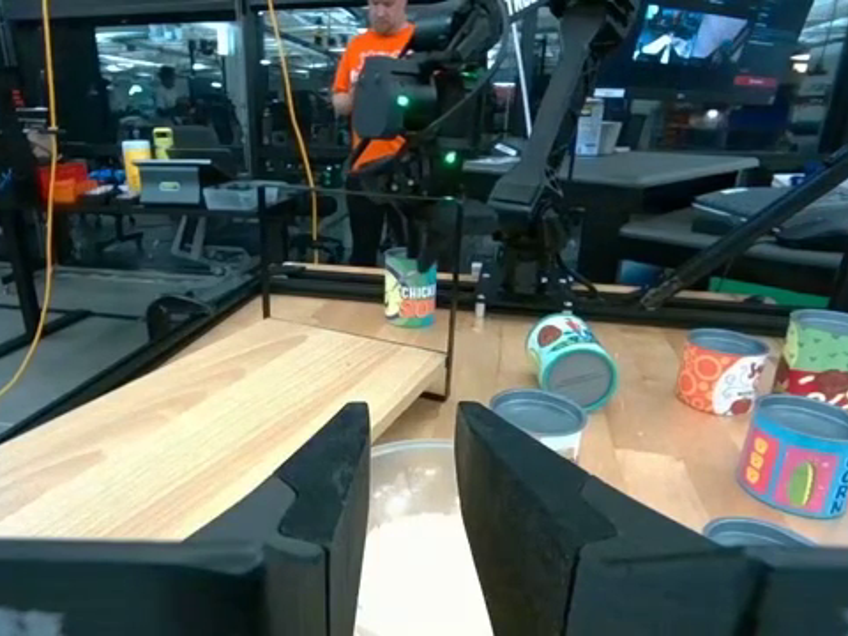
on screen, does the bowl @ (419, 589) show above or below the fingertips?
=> below
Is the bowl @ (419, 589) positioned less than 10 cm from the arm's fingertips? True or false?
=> false
